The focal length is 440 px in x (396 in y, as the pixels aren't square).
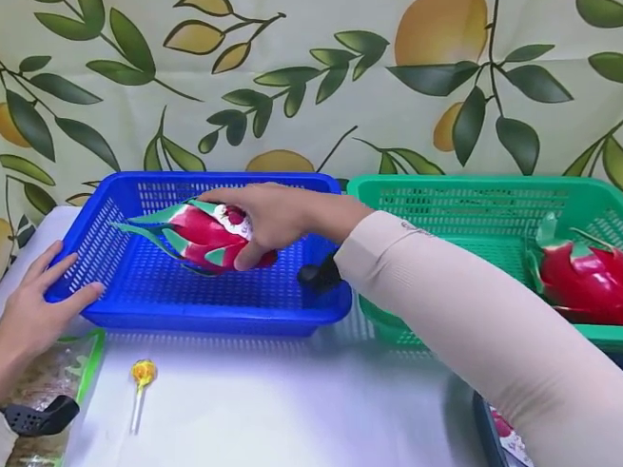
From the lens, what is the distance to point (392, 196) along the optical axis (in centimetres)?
69.5

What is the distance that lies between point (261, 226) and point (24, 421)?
0.945 feet

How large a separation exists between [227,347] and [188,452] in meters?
0.13

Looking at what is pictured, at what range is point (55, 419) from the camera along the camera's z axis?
0.40 metres

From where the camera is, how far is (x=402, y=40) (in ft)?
1.68

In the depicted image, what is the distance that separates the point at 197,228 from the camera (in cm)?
46.7

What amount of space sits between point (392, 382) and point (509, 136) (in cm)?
38.7

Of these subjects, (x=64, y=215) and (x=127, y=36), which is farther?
(x=64, y=215)

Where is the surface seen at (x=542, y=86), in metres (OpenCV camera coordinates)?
(0.282, -0.203, 0.568)

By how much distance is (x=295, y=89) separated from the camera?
1.829 feet

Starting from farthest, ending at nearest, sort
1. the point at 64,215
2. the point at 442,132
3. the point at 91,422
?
the point at 64,215, the point at 442,132, the point at 91,422

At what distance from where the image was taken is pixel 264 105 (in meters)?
0.57

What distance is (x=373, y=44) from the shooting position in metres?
0.52

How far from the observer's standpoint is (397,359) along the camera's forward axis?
546mm

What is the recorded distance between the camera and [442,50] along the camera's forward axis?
0.51 meters

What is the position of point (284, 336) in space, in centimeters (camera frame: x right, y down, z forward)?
(-3.5, 14.0, 56.0)

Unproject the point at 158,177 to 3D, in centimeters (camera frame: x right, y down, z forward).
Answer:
(-23.7, -9.6, 65.4)

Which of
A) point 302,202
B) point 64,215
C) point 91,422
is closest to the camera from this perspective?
point 302,202

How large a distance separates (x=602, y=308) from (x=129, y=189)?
60.8 centimetres

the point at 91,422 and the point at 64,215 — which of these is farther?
the point at 64,215

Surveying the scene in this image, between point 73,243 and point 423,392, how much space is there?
1.483 feet

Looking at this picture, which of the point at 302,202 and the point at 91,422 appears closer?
the point at 302,202

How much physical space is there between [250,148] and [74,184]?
1.018ft
